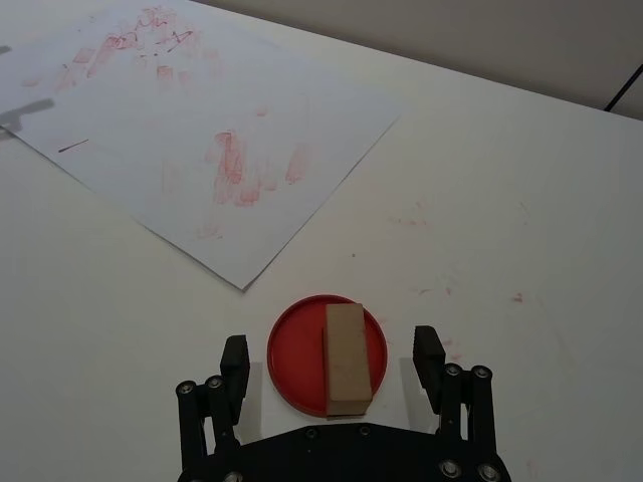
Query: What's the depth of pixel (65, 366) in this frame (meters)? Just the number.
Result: 0.208
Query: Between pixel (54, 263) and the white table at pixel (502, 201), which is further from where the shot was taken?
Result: white table at pixel (502, 201)
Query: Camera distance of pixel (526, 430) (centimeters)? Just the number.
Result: 20.7
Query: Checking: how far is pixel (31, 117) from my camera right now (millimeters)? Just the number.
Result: 283
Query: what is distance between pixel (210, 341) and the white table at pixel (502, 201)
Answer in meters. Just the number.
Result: 0.216
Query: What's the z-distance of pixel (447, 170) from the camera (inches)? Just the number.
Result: 11.4
